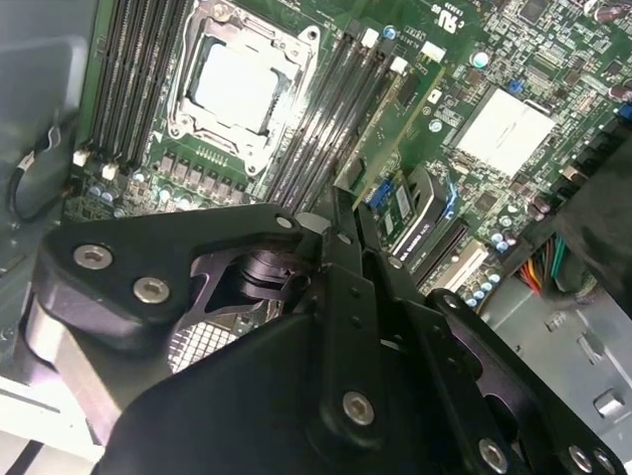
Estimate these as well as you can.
From where this photo was taken, how far away is point (196, 181)? Use cm.
=> 27.9
depth from camera for point (473, 37)
Use cm.
=> 22.3
Given point (410, 15) and point (452, 195), return the one farther from the camera.
=> point (452, 195)
From this vantage point, how far off is point (611, 80)? Use cm.
=> 22.9
